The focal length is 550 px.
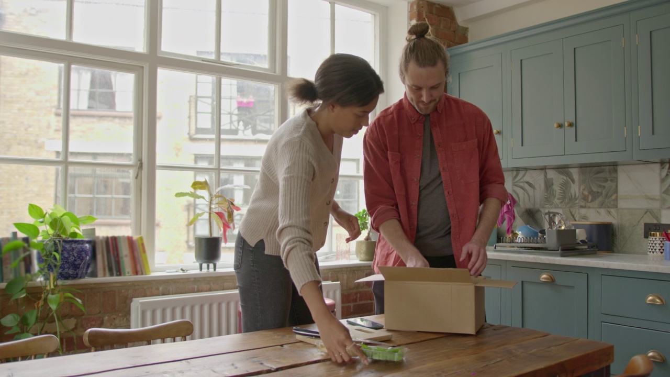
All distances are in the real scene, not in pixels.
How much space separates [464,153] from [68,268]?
188 centimetres

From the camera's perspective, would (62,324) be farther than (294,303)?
Yes

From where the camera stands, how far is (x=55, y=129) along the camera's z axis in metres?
2.83

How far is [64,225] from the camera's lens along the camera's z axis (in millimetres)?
2504

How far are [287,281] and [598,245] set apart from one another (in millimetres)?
2471

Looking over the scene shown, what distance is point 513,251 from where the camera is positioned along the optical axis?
3359 mm

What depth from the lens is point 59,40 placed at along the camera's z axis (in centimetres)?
285

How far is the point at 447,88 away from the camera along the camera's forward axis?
4.07m

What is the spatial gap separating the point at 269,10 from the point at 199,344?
2.79 metres

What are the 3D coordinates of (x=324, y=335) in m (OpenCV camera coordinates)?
(-0.02, 0.32, 1.21)

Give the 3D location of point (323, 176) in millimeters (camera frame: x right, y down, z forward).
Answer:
(-31, -33, 1536)

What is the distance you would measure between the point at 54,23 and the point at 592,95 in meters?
2.99

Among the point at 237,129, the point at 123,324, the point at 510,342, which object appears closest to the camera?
the point at 510,342

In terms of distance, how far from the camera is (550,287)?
3082mm

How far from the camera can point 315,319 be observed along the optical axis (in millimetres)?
1212

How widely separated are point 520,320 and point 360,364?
2.30 meters

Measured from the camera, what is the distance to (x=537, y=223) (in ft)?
12.4

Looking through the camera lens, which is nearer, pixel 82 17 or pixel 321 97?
pixel 321 97

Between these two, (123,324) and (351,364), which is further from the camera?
(123,324)

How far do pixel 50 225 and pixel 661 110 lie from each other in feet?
10.1

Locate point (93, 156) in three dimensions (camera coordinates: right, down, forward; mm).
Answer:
(-1293, -173, 2949)

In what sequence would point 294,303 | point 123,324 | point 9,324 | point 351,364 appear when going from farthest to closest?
point 123,324 > point 9,324 > point 294,303 > point 351,364

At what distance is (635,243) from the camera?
328 cm
